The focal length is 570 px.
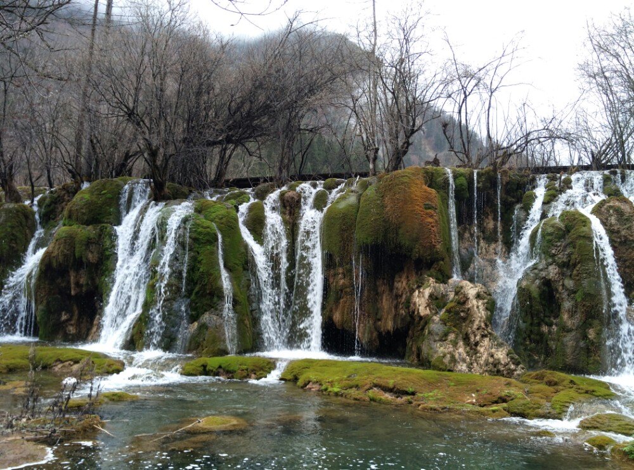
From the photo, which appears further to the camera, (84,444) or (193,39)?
(193,39)

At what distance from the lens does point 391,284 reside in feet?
52.0

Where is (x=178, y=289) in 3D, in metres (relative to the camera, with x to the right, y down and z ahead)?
(-3.92, 1.55, 16.02)

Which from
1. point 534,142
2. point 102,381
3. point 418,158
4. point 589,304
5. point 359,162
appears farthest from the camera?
point 418,158

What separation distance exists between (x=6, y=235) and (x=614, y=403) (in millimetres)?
19562

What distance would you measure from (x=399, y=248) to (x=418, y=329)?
2440 millimetres

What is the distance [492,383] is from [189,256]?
9.40 metres

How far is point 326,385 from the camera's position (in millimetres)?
11406

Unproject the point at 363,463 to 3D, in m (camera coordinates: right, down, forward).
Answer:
(0.56, 2.74, 6.77)

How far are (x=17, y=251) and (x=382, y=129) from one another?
568 inches

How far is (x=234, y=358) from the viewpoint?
1314 cm

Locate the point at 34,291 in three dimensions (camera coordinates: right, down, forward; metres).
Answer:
(-9.10, 1.83, 18.23)

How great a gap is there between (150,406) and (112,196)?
12527mm

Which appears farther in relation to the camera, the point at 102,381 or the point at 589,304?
the point at 589,304

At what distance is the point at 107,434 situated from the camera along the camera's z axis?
763 centimetres

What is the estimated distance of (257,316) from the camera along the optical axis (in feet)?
54.5

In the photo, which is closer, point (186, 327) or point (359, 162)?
point (186, 327)

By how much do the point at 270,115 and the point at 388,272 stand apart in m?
11.1

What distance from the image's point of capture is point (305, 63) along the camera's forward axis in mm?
24375

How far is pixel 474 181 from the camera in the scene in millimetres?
18062

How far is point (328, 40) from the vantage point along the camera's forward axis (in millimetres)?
25609

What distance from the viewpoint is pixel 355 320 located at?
52.0 feet

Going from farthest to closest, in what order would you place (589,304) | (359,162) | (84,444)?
(359,162), (589,304), (84,444)
